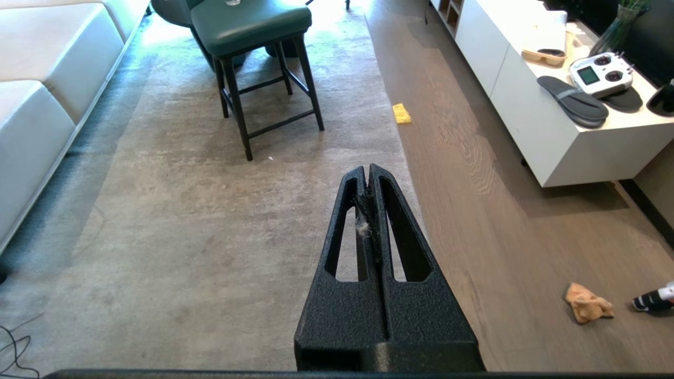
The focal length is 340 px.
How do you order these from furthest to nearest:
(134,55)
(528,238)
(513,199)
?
(134,55), (513,199), (528,238)

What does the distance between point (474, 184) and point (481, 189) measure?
36mm

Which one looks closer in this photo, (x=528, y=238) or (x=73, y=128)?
(x=528, y=238)

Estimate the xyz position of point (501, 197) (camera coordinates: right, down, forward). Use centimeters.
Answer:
(70.3, 0.0, 145.3)

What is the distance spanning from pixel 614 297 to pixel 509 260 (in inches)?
13.85

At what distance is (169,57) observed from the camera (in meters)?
2.23

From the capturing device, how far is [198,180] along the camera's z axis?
5.149ft

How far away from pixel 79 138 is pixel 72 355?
1153mm

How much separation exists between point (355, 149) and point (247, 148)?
516mm

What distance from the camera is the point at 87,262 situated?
4.391ft

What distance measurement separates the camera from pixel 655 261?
125.2cm

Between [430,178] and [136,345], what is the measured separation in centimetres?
130.8

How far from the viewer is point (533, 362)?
1059 mm

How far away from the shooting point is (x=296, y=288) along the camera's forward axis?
123.7 centimetres

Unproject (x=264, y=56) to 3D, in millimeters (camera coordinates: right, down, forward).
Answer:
(-474, -914, 2176)

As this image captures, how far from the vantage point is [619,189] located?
1459 millimetres

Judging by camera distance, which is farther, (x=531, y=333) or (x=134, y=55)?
(x=134, y=55)

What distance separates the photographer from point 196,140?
1732mm

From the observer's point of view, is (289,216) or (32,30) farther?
(32,30)

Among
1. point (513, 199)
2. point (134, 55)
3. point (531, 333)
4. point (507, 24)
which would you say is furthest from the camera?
point (134, 55)

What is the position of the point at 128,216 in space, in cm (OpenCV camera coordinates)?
(-90.7, 8.0, 145.9)

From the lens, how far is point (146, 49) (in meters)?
2.30

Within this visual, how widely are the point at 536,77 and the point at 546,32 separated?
0.744 ft
